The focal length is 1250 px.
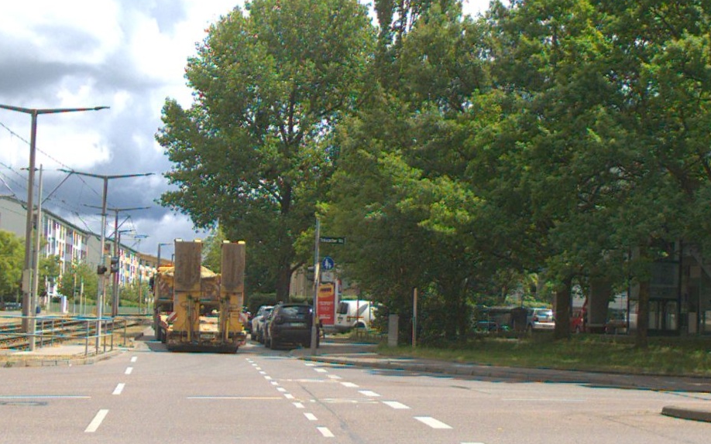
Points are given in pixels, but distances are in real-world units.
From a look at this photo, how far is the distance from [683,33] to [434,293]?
14255mm

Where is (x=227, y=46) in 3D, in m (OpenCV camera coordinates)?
(-7.96, -10.40, 77.83)

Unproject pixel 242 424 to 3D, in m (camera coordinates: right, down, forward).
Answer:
(-1.38, 2.35, 15.11)

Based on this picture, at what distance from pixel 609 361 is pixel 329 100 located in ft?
150

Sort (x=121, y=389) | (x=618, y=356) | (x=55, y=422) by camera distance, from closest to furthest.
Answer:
1. (x=55, y=422)
2. (x=121, y=389)
3. (x=618, y=356)

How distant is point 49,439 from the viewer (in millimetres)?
13018

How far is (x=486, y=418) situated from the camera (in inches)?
651

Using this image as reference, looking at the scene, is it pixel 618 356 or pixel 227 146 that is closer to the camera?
pixel 618 356

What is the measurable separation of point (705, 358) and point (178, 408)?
21.7 meters

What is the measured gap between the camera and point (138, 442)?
1294 centimetres

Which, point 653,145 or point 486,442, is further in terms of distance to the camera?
point 653,145

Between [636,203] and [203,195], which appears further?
[203,195]

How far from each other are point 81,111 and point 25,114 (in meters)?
2.49

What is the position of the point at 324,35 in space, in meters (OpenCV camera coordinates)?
(-1.99, -11.02, 78.20)

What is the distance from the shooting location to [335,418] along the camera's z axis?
16.3 m

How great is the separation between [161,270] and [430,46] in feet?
60.3

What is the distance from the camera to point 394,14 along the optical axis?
74362mm

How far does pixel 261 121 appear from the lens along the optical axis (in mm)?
79856

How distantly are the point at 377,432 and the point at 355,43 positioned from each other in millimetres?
64940

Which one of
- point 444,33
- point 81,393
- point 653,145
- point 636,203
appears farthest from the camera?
point 444,33

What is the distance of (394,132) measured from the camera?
45.7m

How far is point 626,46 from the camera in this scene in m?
37.1

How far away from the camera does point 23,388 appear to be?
820 inches
